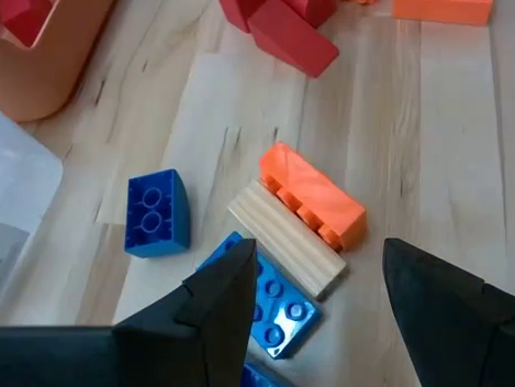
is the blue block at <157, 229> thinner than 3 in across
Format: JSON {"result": true}
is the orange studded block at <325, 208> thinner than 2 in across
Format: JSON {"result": true}
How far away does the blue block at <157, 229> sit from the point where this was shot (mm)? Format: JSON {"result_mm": 210}
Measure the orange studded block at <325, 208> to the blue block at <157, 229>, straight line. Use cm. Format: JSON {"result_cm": 10.1}
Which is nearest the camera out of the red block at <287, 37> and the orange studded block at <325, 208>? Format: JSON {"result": "orange studded block"}
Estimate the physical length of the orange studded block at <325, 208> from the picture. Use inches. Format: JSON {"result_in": 2.8}
